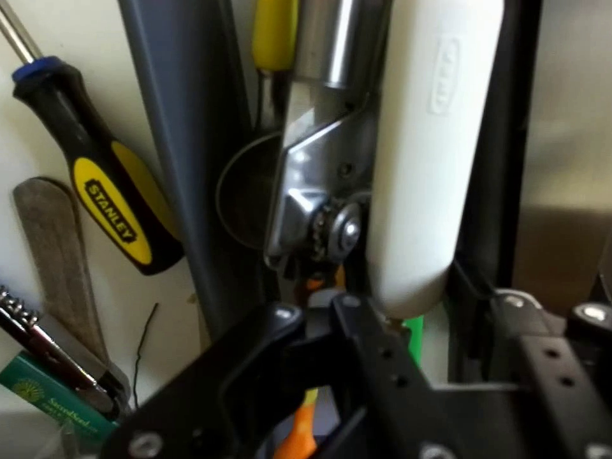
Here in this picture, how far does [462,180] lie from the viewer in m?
0.14

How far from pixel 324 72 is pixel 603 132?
0.10m

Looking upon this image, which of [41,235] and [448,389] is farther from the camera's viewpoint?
[41,235]

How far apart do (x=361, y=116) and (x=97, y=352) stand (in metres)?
0.20

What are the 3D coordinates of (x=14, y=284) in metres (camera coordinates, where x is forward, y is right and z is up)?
(0.248, -0.152, -0.028)

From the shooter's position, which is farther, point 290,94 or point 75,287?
point 75,287

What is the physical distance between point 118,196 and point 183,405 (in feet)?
0.41

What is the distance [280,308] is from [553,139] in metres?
0.12

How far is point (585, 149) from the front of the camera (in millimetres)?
162

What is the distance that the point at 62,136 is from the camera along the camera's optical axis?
0.19m

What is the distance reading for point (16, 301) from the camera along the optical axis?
243 millimetres

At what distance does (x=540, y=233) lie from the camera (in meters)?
0.18

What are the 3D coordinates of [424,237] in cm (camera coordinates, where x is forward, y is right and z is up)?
(14.5, 3.7, -0.2)

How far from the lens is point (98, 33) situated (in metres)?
0.19

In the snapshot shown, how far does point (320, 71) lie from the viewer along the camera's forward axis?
0.465 feet

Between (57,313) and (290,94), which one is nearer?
(290,94)

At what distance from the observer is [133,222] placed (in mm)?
197

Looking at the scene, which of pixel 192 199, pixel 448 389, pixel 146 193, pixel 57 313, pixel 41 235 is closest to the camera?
pixel 448 389

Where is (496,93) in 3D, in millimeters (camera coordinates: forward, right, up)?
(164, 68, 48)

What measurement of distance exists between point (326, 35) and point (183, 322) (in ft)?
0.57

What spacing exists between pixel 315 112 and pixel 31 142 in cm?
14.3

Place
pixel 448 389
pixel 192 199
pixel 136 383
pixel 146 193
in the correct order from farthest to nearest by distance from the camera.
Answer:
pixel 136 383 > pixel 146 193 > pixel 192 199 > pixel 448 389

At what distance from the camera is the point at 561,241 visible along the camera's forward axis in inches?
7.06
